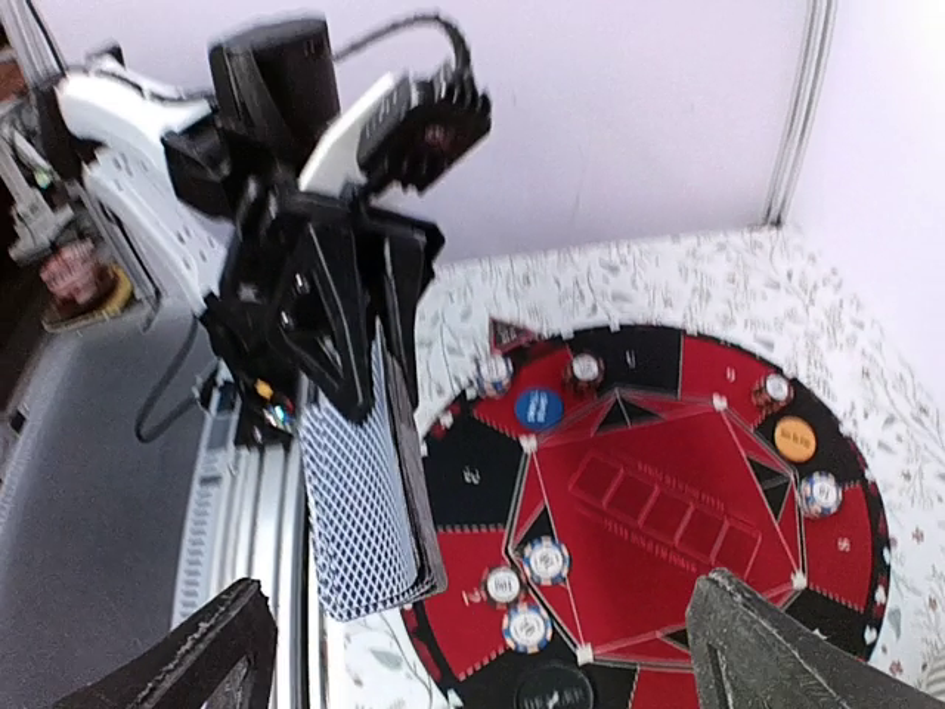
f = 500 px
Operator: how wide the round blue chip at [539, 406] is?
a. 106 millimetres b. 71 millimetres c. 32 millimetres d. 48 millimetres
Robot: d
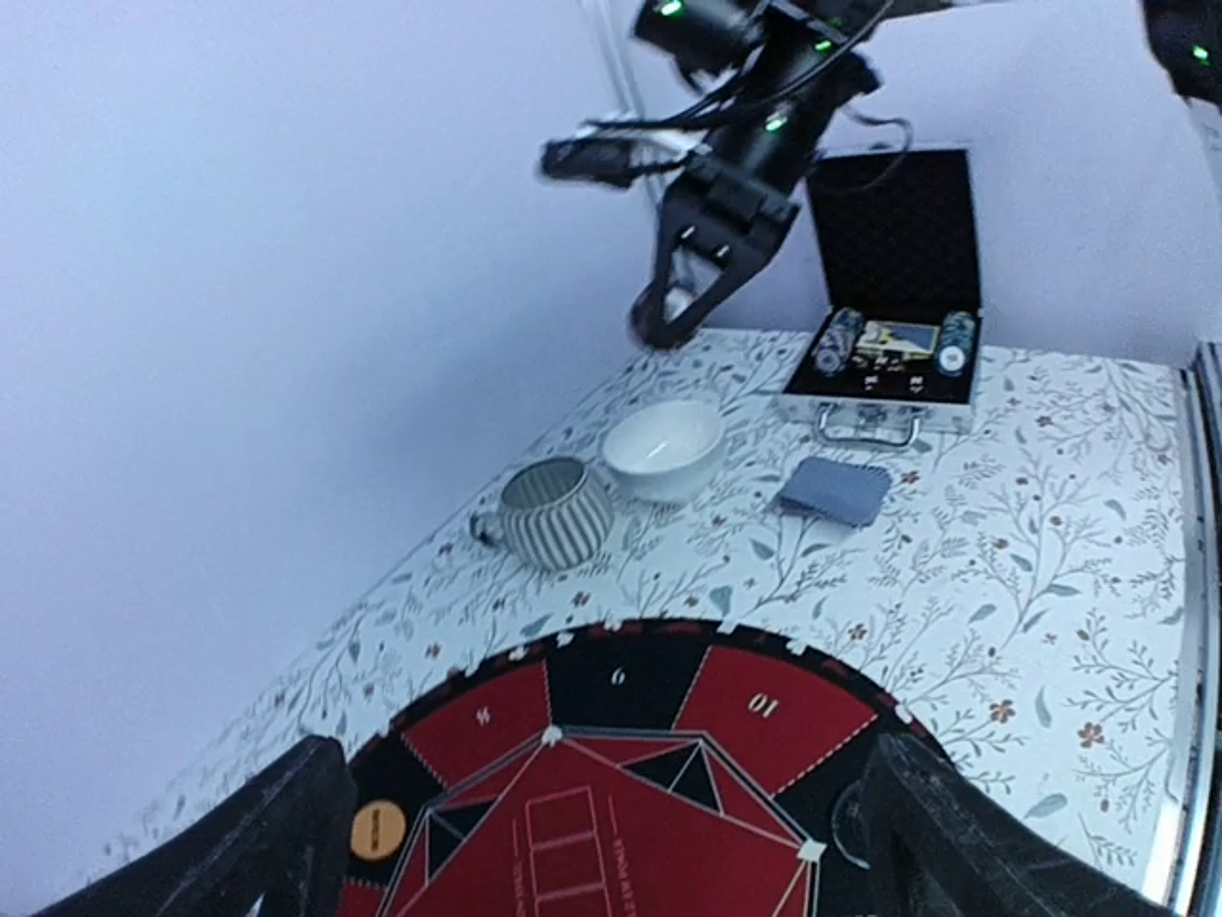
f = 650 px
Operator: how wide the cup at [554, 516] is?
a. 178 millimetres b. 30 millimetres c. 98 millimetres d. 54 millimetres
Robot: c
